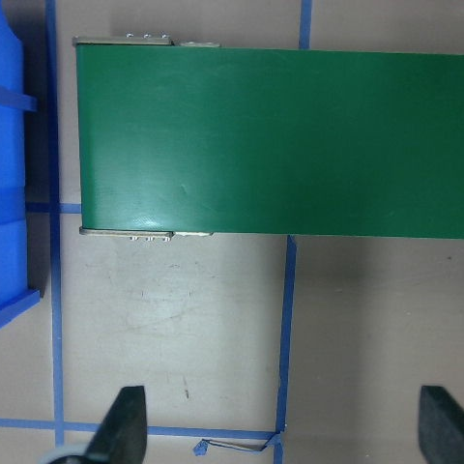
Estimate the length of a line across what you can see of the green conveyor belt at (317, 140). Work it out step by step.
Physical span ≈ 14.9 cm
Edge pixels: (314, 234), (320, 51)
Span in pixels = √((320 - 314)² + (234 - 51)²) = 183 px
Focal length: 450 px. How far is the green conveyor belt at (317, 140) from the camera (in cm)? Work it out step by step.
Depth = focal length · physical span / span in pixels = 450 · 14.9 / 183 = 36.6 cm
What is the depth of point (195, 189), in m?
0.379
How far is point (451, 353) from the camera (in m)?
0.472
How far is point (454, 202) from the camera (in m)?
0.380
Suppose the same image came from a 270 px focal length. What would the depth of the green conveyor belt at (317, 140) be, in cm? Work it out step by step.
Depth = focal length · physical span / span in pixels = 270 · 14.9 / 183 = 22.0 cm
